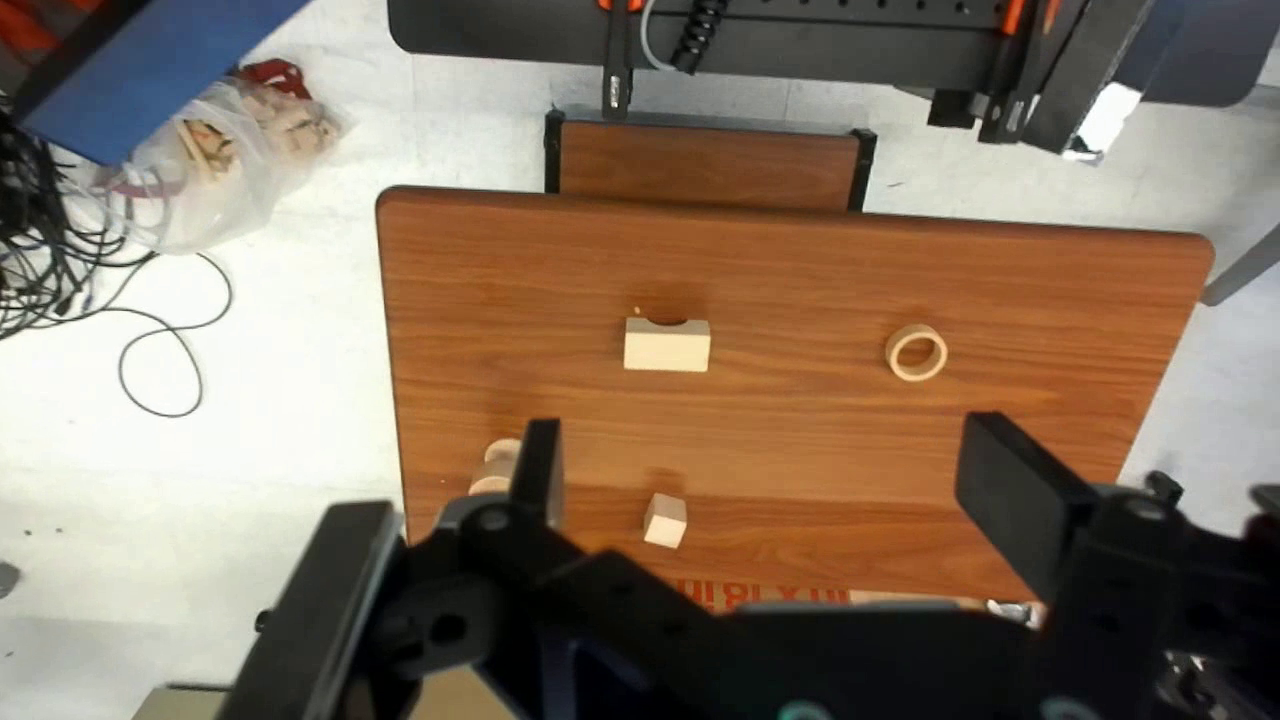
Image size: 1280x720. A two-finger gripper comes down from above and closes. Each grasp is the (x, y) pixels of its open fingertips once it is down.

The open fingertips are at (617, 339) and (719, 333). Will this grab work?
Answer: Yes

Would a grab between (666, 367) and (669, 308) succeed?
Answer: Yes

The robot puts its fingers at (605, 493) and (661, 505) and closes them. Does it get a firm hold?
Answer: No

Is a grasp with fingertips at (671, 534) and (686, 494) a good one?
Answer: Yes

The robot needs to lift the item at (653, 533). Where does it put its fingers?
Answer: [[637, 505], [693, 518]]

